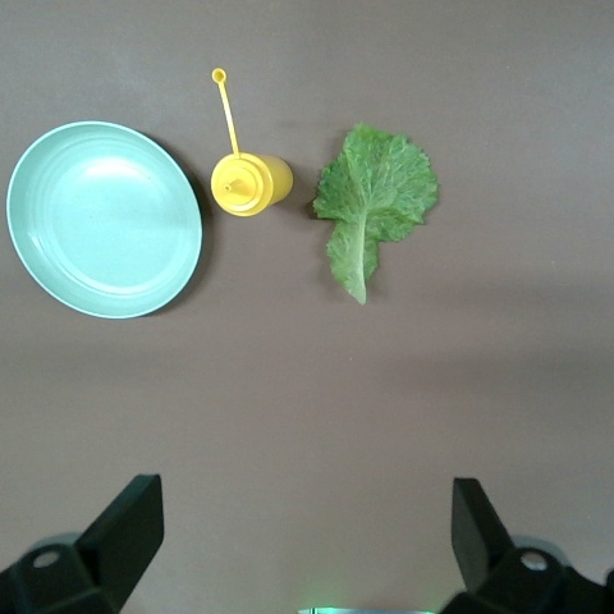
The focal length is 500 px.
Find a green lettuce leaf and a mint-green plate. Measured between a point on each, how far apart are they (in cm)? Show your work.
Green lettuce leaf: at (380, 186), depth ~ 49.4 cm
Mint-green plate: at (104, 218), depth ~ 51.9 cm
Difference across the image ~ 29.0 cm
Depth difference = 51.9 - 49.4 = 2.5 cm
Straight-line distance = sqrt(difference across the image**2 + depth difference**2) = sqrt(29.0**2 + 2.5**2) = 29.1 cm
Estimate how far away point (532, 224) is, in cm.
51.7
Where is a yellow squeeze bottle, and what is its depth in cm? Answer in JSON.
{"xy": [248, 182], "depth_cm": 36.4}
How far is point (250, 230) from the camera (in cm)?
52.6
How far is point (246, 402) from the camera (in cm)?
57.9
